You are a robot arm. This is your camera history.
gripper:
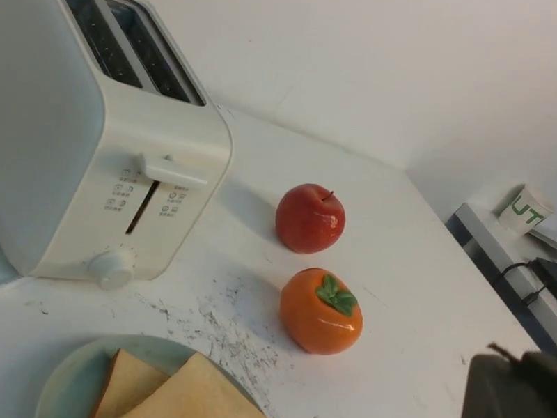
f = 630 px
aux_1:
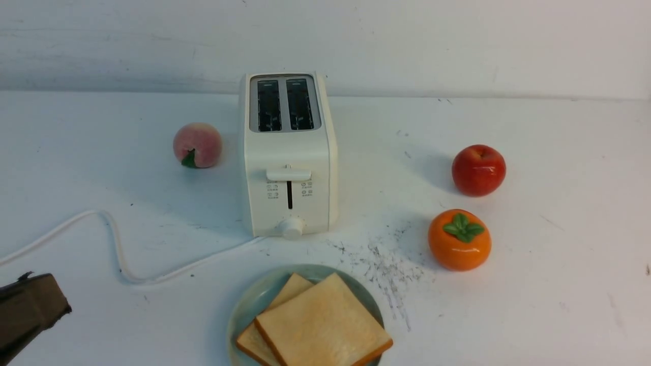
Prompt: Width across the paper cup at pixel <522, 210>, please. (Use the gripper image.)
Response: Approx. 0.09 meters

